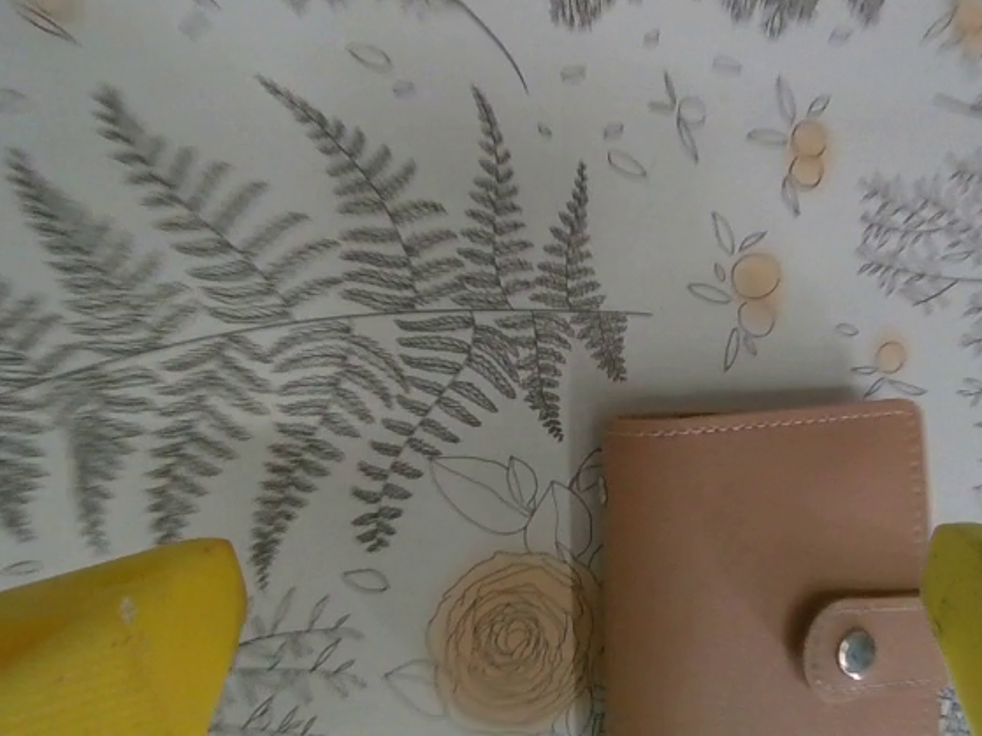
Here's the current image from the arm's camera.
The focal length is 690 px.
To line the snap strap at [861, 647] up with the gripper, the robot's other arm would have to move it in this image to the left.
Direction to move the gripper sideways, toward the card holder at [765, 570]: right.
